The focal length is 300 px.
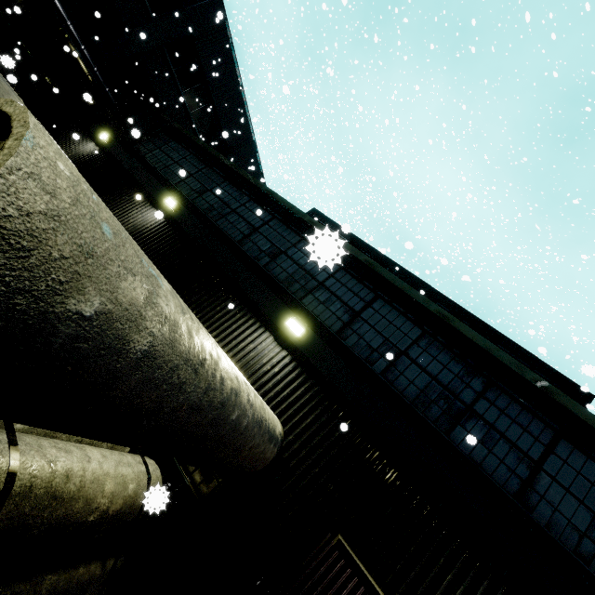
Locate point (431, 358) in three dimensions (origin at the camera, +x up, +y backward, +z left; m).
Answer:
(-1.21, -5.90, -2.67)

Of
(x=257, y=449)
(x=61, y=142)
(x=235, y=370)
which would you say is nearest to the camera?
(x=235, y=370)

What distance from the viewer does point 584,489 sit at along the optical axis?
4539 mm

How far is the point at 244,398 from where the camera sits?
3057 millimetres

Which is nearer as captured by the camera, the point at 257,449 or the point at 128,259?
the point at 128,259

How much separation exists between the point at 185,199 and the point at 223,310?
4561 mm

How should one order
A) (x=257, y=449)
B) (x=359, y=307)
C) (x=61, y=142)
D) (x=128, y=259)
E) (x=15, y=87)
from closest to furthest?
(x=128, y=259)
(x=257, y=449)
(x=359, y=307)
(x=61, y=142)
(x=15, y=87)

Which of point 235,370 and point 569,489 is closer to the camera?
point 235,370

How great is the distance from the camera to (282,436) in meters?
5.14

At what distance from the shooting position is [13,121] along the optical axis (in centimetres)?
102

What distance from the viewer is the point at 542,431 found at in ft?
16.4

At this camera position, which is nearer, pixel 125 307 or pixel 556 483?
pixel 125 307

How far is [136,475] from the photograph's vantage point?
4340 mm

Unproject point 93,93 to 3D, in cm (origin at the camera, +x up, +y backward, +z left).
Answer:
(983, -1433, 983)

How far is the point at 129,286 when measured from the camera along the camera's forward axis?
4.52ft

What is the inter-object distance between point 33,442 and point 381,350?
5.41m

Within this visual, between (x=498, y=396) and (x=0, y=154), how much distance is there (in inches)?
266

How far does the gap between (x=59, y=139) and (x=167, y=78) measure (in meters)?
7.79

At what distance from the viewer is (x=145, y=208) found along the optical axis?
9.36 meters

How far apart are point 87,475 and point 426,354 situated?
5684mm

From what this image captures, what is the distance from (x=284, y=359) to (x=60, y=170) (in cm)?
533

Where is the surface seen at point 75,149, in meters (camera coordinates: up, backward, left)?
(5.99, -12.02, 8.96)

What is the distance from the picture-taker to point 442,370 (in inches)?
226
